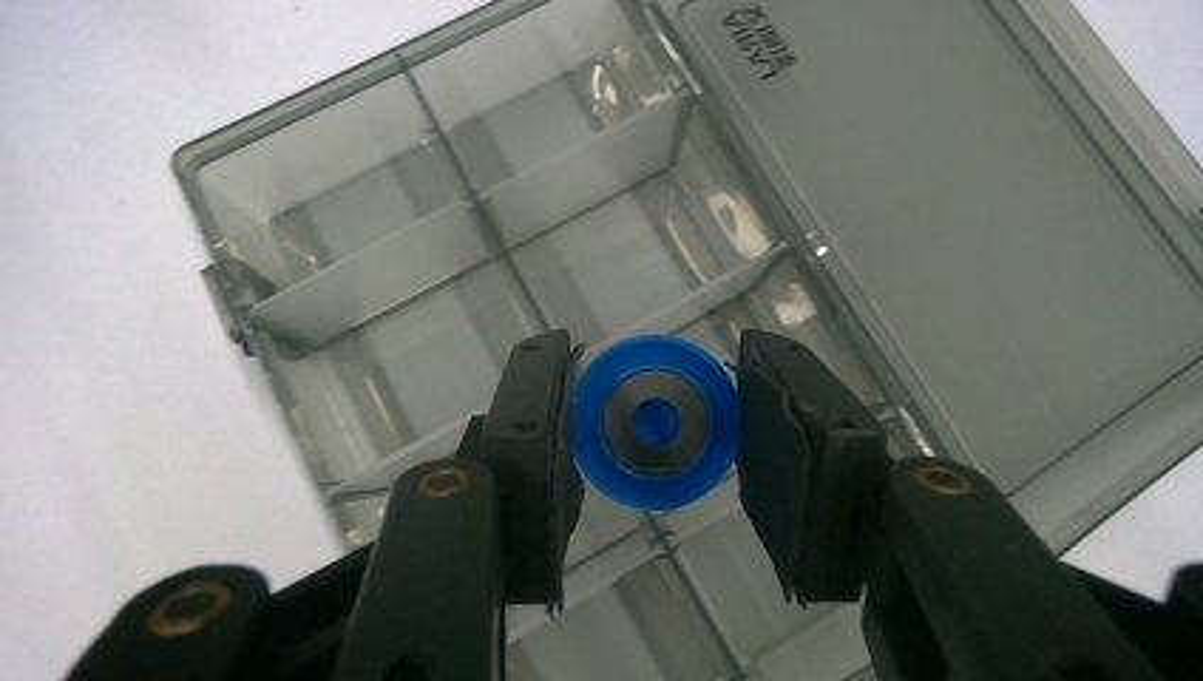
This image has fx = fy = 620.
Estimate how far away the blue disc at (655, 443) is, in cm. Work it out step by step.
Physical size ≈ 2.6 cm
Opposite edges: (655, 336), (655, 509)
Size in the image = 509 − 336 = 173 px
Depth = focal length × physical size ÷ size in the image = 620 × 2.6 ÷ 173 = 9.3 cm
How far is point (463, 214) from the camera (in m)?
0.158
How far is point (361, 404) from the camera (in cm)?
18.6
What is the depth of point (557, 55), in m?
0.195
